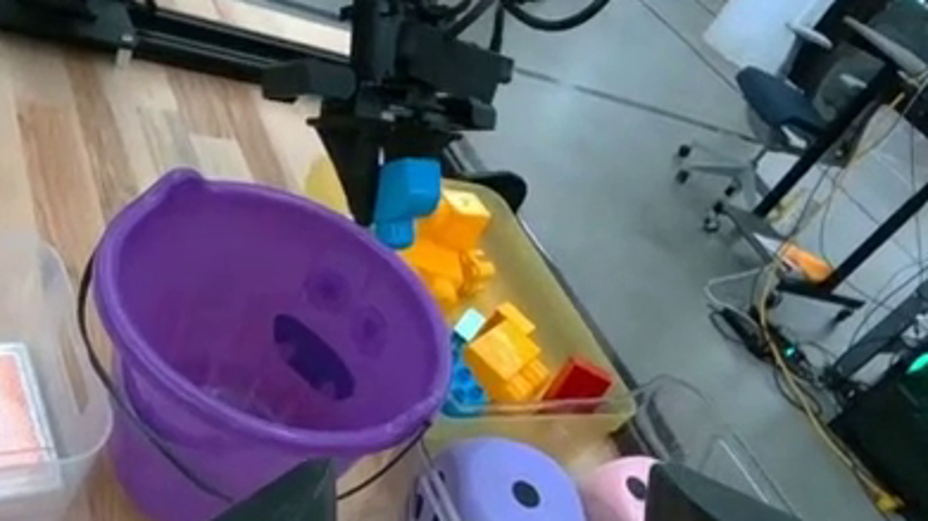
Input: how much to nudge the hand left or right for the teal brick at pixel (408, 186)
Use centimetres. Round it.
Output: 2 left
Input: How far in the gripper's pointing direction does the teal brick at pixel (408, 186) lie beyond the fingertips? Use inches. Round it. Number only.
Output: 18
